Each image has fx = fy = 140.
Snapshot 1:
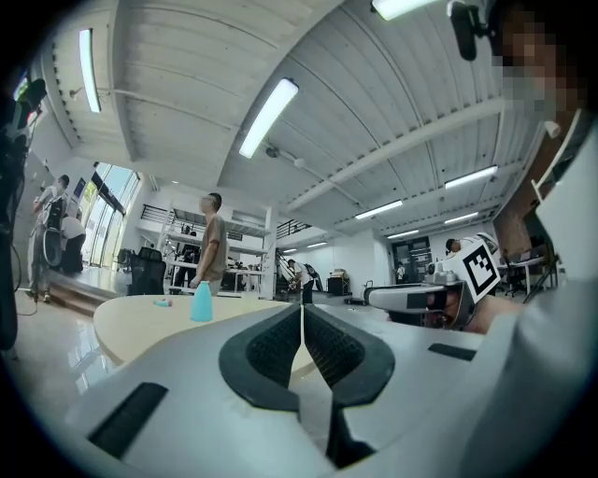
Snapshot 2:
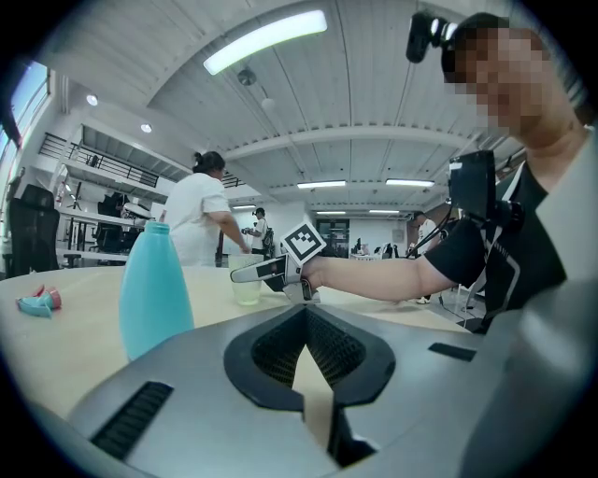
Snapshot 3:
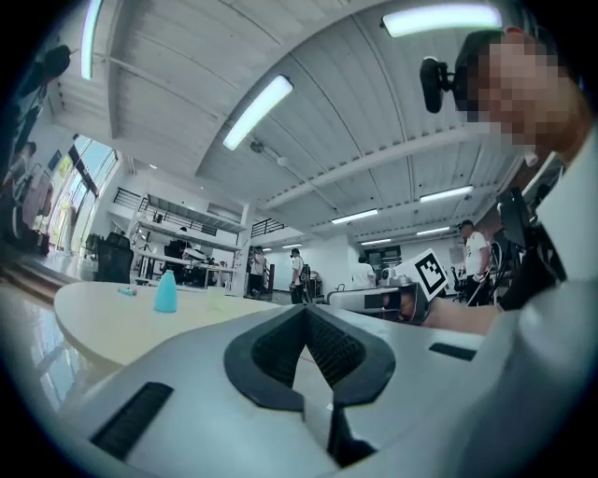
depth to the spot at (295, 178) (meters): 2.76
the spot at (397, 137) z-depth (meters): 1.61
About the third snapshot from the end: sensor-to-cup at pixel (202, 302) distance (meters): 0.40
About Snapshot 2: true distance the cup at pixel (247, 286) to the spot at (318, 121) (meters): 2.56
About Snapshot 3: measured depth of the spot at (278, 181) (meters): 2.87
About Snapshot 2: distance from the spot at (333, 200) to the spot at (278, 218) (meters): 2.11
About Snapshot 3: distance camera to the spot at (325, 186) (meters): 2.98
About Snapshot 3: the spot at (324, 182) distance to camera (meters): 2.60
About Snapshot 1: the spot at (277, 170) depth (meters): 2.58
